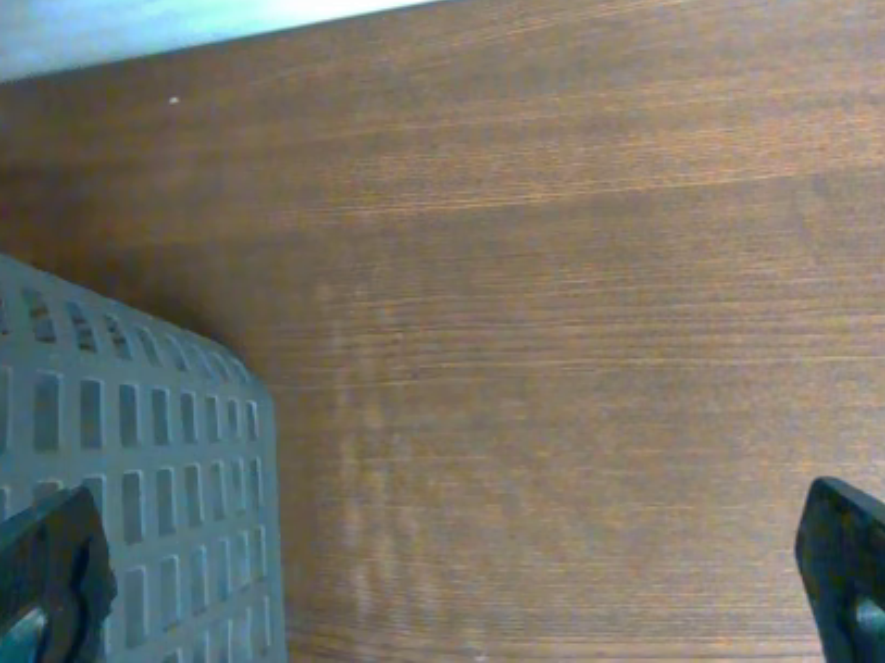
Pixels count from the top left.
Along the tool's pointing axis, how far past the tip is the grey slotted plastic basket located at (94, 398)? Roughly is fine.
Approx. 16 centimetres.
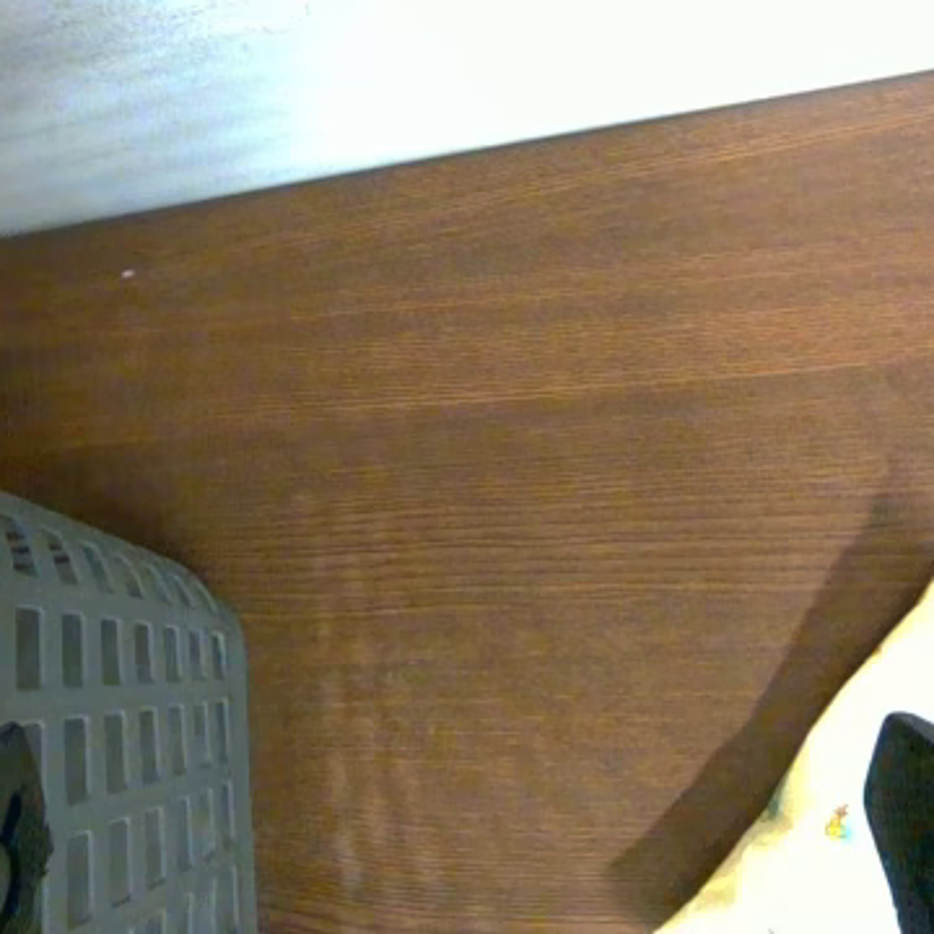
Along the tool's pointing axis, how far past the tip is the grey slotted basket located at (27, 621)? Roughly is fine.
Approx. 17 centimetres.
